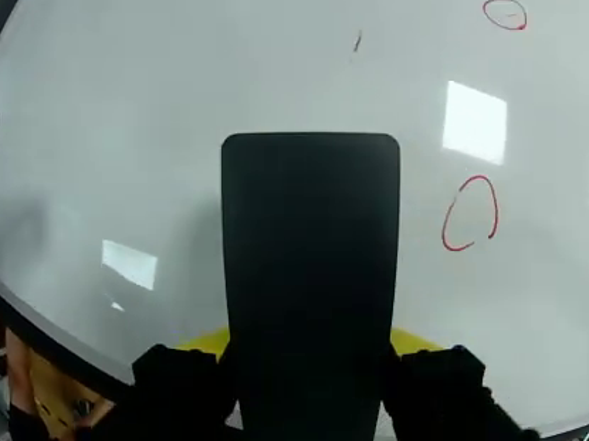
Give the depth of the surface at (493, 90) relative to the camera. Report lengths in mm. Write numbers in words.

one hundred thirty-nine millimetres

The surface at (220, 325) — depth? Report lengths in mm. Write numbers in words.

one hundred fifty-seven millimetres

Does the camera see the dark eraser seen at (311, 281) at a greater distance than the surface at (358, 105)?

nope

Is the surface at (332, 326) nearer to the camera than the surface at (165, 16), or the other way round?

the surface at (332, 326)

